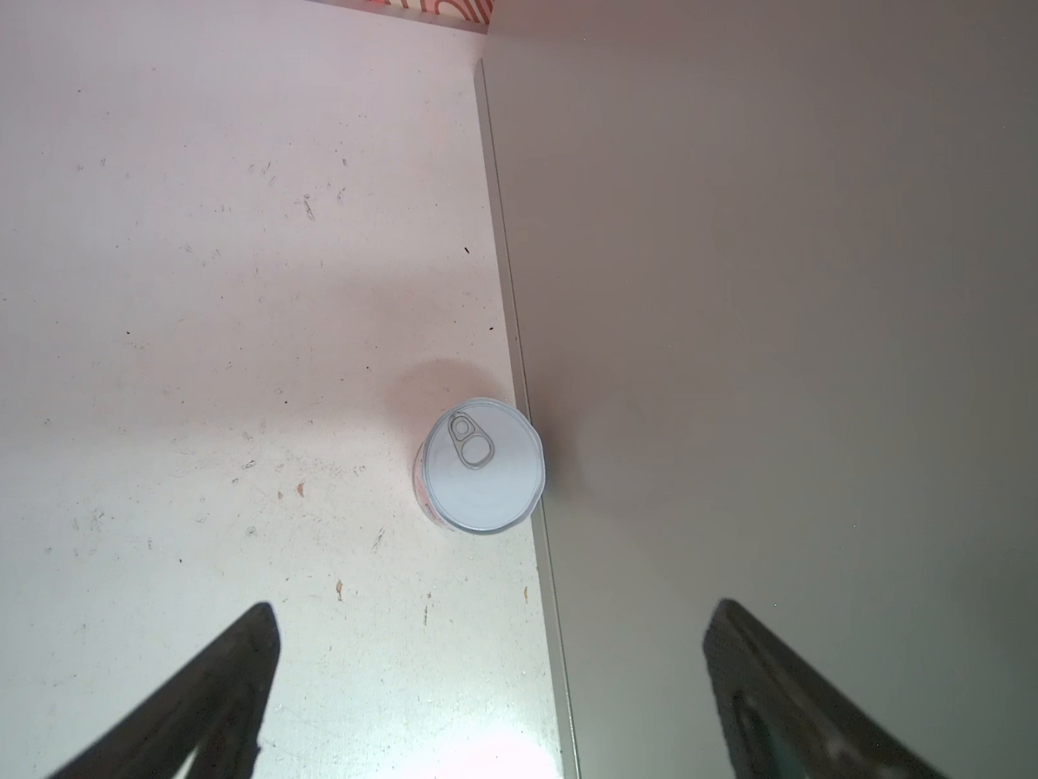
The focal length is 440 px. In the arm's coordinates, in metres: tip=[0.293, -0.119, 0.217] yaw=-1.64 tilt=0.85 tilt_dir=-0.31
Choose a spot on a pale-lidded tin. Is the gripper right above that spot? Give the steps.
Pale-lidded tin: pixel (484, 464)
Spot straight below the gripper: (403, 581)
Offset right in the image ≈ 0.038 m
Offset up in the image ≈ 0.062 m
Image right, in the arm's axes = (cos(yaw), sin(yaw)) = (cos(-1.64), sin(-1.64)) = (-0.069, -0.998)
Image up, in the arm's axes = (-sin(yaw), cos(yaw)) = (0.998, -0.069)
Move = offset right * image right + offset up * image up = 0.038 * (-0.069, -0.998) + 0.062 * (0.998, -0.069) = (0.059, -0.042) m
Target = tip + move = (0.293, -0.119) + (0.059, -0.042) = (0.352, -0.161) m
Distance to move = sqrt(0.059^2 + (-0.042)^2) = 0.072 m
Lined up (within 0.02 m)? 0.072 >= 0.02, so no
